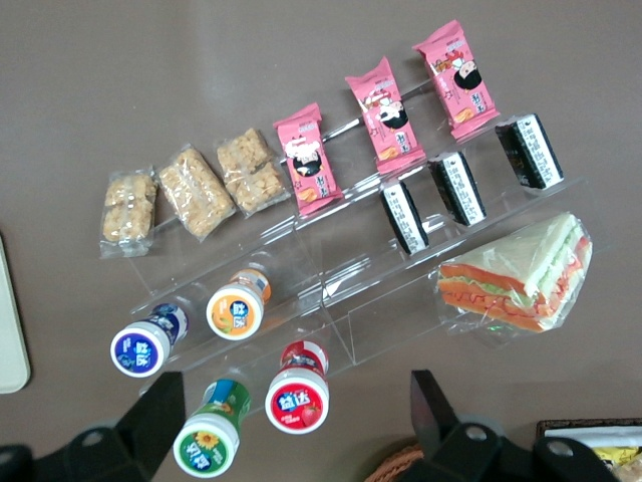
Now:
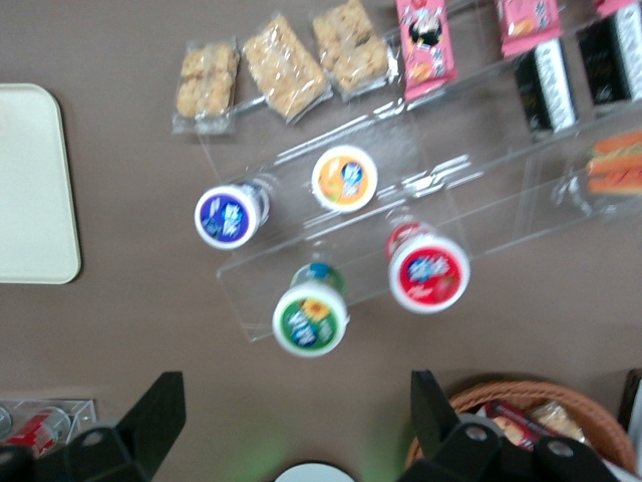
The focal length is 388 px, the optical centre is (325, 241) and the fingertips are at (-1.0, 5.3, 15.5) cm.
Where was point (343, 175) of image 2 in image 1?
[232, 311]
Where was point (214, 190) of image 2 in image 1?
[126, 329]
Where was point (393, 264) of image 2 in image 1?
[267, 396]
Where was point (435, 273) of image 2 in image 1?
[300, 404]
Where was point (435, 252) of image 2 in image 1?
[297, 388]
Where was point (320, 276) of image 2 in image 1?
[220, 398]
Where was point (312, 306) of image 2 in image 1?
[204, 437]
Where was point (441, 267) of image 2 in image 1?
[304, 399]
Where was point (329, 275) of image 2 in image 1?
[230, 394]
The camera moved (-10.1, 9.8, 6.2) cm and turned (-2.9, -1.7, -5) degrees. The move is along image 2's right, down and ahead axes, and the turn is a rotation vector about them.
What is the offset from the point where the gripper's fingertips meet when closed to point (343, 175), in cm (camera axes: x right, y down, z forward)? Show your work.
Same point in image 1: (232, 311)
Lens distortion: small
Corrected for the turn = (232, 311) rotated by (2.9, 1.7, 5) degrees = (240, 283)
Disparity in y = 283 - 175 = 108 px
Pixels from centre = 283 - 241 = 42 px
Depth = (focal length * move down - pixels from centre * move ahead) / disparity = (388 * 9.8 - 42 * 6.2) / 108 = (3802.4 - 260.4) / 108 = 3542 / 108 = 32.8 cm
Right of the camera = (x - centre x) * depth / focal length = (343 - 325) * 32.8 / 388 = 1.5 cm
Down from the camera = (y - centre y) * depth / focal length = (175 - 241) * 32.8 / 388 = -5.6 cm
From the fingertips = (right, down, depth) - fingertips = (1.5, -5.6, 32.8) - (-1.0, 5.3, 15.5) = (2.5, -10.9, 17.3) cm
Between the fingers? no
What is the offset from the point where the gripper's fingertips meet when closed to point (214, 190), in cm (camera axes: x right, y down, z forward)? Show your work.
Same point in image 1: (126, 329)
Lens distortion: small
Corrected for the turn = (126, 329) rotated by (2.9, 1.7, 5) degrees = (136, 291)
Disparity in y = 291 - 190 = 101 px
Pixels from centre = 291 - 241 = 50 px
Depth = (focal length * move down - pixels from centre * move ahead) / disparity = (388 * 9.8 - 50 * 6.2) / 101 = (3802.4 - 310) / 101 = 3492.4 / 101 = 34.6 cm
Right of the camera = (x - centre x) * depth / focal length = (214 - 325) * 34.6 / 388 = -9.9 cm
Down from the camera = (y - centre y) * depth / focal length = (190 - 241) * 34.6 / 388 = -4.5 cm
From the fingertips = (right, down, depth) - fingertips = (-9.9, -4.5, 34.6) - (-1.0, 5.3, 15.5) = (-8.9, -9.8, 19.1) cm
Between the fingers? no
